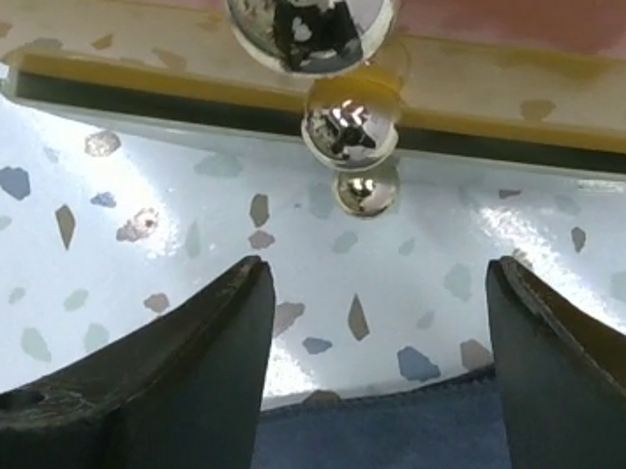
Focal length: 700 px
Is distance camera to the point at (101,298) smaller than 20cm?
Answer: No.
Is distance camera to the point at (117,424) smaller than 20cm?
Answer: Yes.
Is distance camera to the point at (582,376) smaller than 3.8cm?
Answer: No.
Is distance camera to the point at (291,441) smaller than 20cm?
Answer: No.
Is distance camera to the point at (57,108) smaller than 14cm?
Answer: No.
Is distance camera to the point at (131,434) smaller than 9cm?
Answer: Yes.
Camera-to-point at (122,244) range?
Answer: About 30.6cm.
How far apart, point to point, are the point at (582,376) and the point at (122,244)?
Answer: About 25.1cm.
